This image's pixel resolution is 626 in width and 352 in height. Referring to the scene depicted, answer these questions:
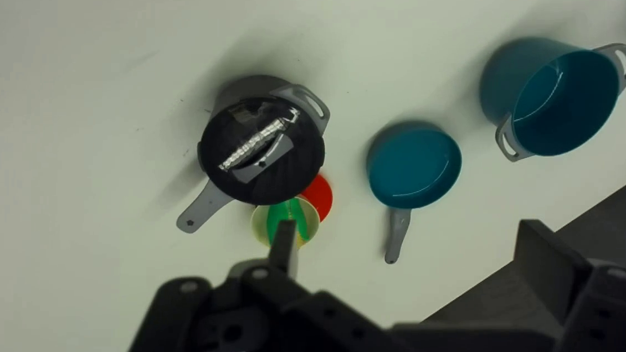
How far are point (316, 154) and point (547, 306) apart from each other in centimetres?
26.8

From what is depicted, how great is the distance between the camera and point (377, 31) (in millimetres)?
423

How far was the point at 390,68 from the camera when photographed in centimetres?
44.3

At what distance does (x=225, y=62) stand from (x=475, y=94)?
0.284 m

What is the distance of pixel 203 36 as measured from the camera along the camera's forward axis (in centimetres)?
40.3

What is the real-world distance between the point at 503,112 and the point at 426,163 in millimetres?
112

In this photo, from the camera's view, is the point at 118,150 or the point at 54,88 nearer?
the point at 54,88

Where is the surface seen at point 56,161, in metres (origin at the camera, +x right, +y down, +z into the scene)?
(-0.275, -0.015, 0.446)

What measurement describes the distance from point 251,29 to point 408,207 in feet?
0.914

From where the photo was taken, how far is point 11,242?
19.21 inches

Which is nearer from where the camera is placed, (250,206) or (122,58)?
(122,58)

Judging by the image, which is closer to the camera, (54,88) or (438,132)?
(54,88)

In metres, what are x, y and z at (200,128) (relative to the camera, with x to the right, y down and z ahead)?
(-0.122, -0.052, 0.448)

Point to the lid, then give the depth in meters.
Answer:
(296, 171), 0.389 meters

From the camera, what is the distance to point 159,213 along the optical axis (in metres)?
0.493

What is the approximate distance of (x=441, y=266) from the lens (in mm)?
605

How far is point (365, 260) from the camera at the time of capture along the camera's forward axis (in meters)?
0.577

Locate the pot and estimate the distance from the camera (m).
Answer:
(241, 89), 0.380 m

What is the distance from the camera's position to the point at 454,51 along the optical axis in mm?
444
